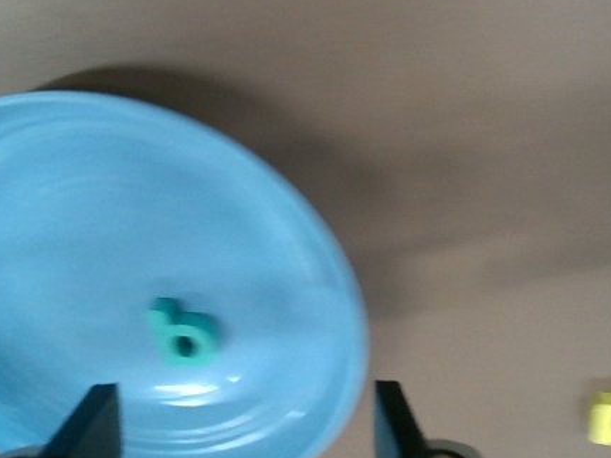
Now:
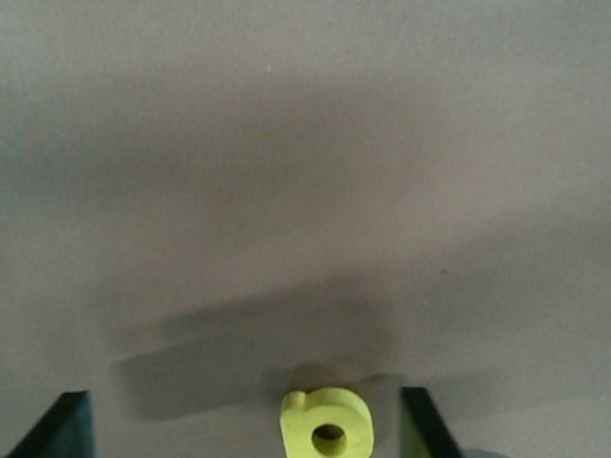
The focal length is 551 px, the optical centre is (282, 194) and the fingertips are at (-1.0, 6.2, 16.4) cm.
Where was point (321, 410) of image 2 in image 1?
out of view
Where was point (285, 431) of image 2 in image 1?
[594, 416]
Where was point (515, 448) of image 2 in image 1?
out of view
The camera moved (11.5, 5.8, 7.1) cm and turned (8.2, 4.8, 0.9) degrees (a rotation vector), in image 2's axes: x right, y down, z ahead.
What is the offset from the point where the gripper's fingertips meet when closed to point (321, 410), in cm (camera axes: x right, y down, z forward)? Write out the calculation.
Same point in image 1: out of view, so can't triangulate
Estimated depth ≈ 14.7 cm
Right of the camera = (x - centre x) * depth / focal length = (321 - 282) * 14.7 / 551 = 1.0 cm
Down from the camera = (y - centre y) * depth / focal length = (410 - 194) * 14.7 / 551 = 5.8 cm
Offset = (right, down, depth) - fingertips = (1.0, 5.8, 14.7) - (-1.0, 6.2, 16.4) = (2.0, -0.4, -1.7) cm
If I closed now, would that point be between the fingertips? maybe
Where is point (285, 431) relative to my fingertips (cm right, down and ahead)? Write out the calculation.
Same point in image 1: (594, 416)
Lens distortion: small
Corrected for the turn = (594, 416) rotated by (-8.2, -4.8, -0.9) degrees = (559, 497)
Shift in x = 559 - 285 = 274 px
Pixels from centre = 559 - 282 = 277 px
Depth = (focal length * move right - pixels from centre * move ahead) / shift = (551 * 11.5 - 277 * 7.1) / 274 = (6336.5 - 1966.7) / 274 = 4369.8 / 274 = 15.9 cm
Right of the camera = (x - centre x) * depth / focal length = (285 - 282) * 15.9 / 551 = 0.1 cm
Down from the camera = (y - centre y) * depth / focal length = (431 - 194) * 15.9 / 551 = 6.8 cm
Offset = (right, down, depth) - fingertips = (0.1, 6.8, 15.9) - (-1.0, 6.2, 16.4) = (1.1, 0.6, -0.5) cm
If I closed now, would that point be between the fingertips? yes
